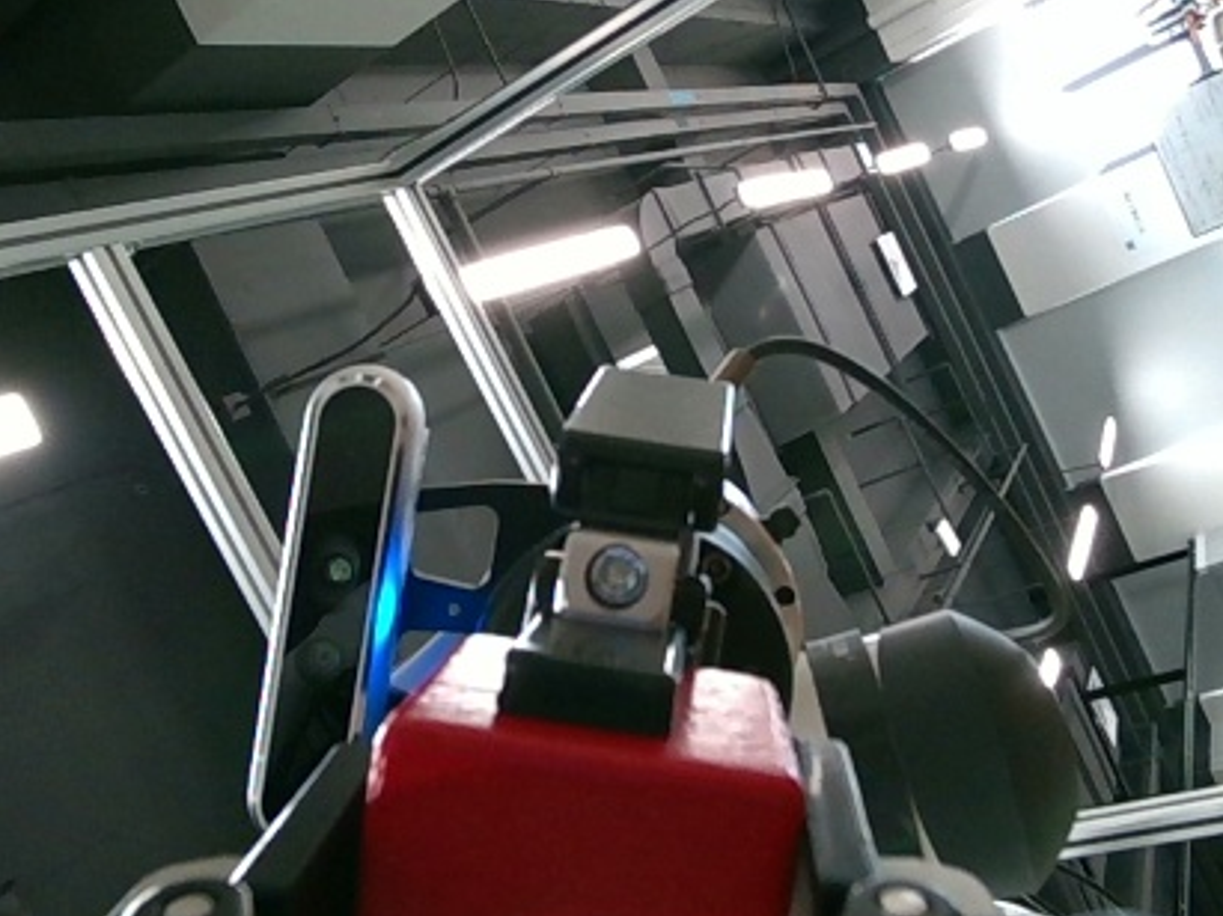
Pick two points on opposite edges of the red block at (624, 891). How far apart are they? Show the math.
True span: about 5.1 cm
Edges: (363, 856), (785, 914)
Span in the image = sqrt((785 - 363)^2 + (914 - 856)^2) = 426 px
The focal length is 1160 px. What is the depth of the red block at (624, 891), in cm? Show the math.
Depth = focal length * true span / span in the image = 1160 * 5.1 / 426 = 13.9 cm
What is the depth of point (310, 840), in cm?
12.9
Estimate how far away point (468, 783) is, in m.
0.137
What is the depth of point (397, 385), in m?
0.222
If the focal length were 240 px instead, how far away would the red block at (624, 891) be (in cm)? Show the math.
Depth = focal length * true span / span in the image = 240 * 5.1 / 426 = 2.9 cm
